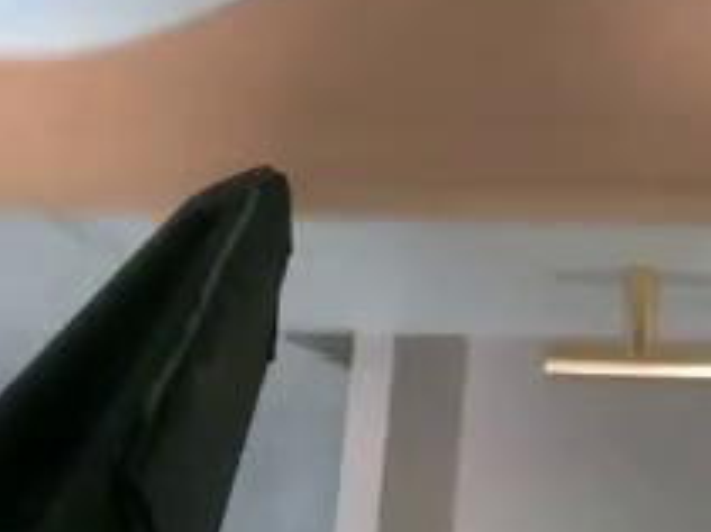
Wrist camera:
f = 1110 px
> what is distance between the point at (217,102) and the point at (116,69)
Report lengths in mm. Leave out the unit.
20
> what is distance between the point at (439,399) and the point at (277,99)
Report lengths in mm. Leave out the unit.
367
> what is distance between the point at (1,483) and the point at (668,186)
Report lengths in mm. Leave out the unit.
115
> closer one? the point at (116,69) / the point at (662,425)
point at (116,69)
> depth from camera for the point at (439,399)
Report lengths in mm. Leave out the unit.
548
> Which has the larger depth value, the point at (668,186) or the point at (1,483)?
point at (668,186)
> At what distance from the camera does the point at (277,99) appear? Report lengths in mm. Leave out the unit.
197
